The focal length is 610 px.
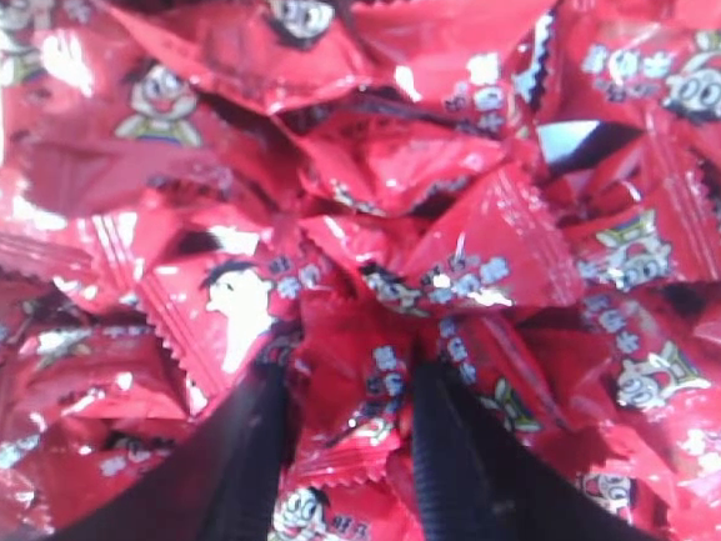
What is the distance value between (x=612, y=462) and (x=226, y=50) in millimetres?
102

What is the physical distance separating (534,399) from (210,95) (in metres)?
0.074

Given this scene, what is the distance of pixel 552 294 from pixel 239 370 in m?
0.058

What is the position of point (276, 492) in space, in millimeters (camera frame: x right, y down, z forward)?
(-15, 39, 110)

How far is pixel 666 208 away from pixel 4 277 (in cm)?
11.9

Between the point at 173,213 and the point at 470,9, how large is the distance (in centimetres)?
5.4

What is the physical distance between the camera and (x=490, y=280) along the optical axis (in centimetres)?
10.3

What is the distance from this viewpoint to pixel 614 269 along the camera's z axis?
0.363 feet

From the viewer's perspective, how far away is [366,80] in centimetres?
8.9

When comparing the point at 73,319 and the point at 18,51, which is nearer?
the point at 18,51

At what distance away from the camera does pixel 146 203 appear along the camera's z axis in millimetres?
90

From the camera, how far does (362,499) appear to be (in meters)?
0.132

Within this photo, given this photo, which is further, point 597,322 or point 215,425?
point 597,322

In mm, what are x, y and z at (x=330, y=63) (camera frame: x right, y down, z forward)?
(-4, -30, 88)

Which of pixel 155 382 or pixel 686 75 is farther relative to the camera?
pixel 155 382

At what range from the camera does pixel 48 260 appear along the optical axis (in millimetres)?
105

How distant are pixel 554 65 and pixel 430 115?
2.5 cm

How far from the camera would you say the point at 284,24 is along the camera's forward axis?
0.088 meters

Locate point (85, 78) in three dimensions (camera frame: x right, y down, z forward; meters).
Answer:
(-0.040, -0.028, 0.088)

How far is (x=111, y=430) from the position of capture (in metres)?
0.130

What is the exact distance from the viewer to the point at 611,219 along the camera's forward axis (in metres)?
0.107
